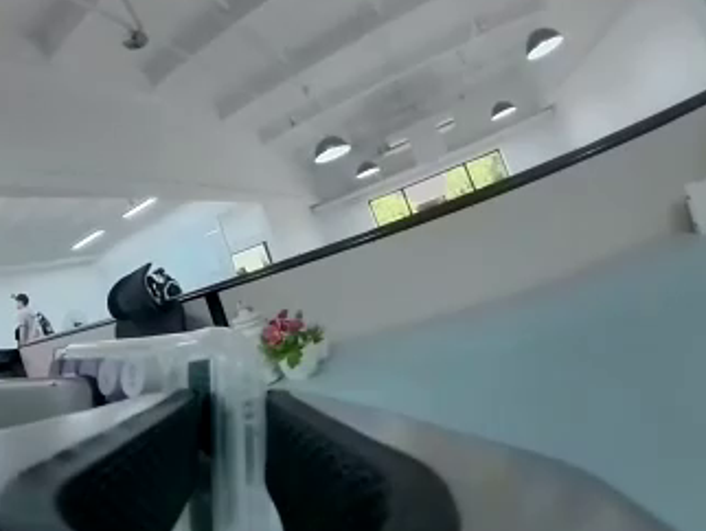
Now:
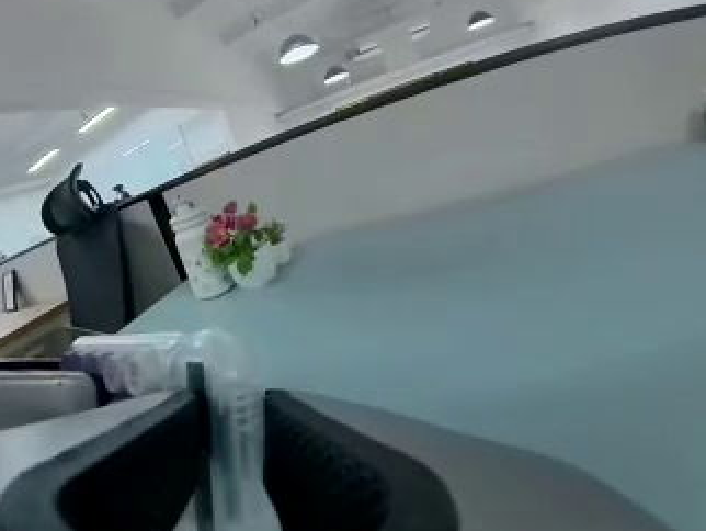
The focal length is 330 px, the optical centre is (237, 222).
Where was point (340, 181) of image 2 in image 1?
[372, 290]
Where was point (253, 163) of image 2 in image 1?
[300, 272]
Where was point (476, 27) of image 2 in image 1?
[499, 117]
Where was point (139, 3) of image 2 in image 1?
[188, 104]
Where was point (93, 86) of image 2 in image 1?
[145, 178]
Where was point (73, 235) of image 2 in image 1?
[135, 323]
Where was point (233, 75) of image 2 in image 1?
[271, 171]
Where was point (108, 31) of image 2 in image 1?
[160, 130]
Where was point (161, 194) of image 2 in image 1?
[217, 293]
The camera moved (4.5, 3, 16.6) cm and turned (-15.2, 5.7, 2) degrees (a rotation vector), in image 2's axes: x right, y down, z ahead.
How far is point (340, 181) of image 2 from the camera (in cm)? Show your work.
In image 1: (372, 290)
Lens distortion: too large to triangulate
Estimated depth ≈ 68.4 cm
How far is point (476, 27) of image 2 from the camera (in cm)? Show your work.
In image 1: (499, 117)
Lens distortion: too large to triangulate
Estimated depth ≈ 429.8 cm
